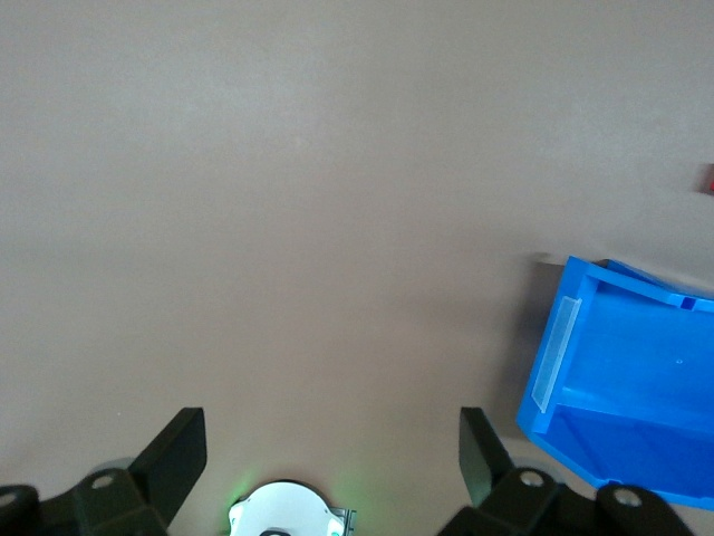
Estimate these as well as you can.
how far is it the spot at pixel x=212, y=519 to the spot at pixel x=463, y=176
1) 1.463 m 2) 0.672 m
2
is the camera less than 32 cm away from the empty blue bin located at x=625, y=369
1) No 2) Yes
1
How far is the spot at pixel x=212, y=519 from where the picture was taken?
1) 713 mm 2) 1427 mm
1
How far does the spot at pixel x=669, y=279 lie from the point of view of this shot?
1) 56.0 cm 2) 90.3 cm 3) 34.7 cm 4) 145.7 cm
1
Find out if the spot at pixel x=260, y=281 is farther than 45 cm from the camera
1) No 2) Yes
2
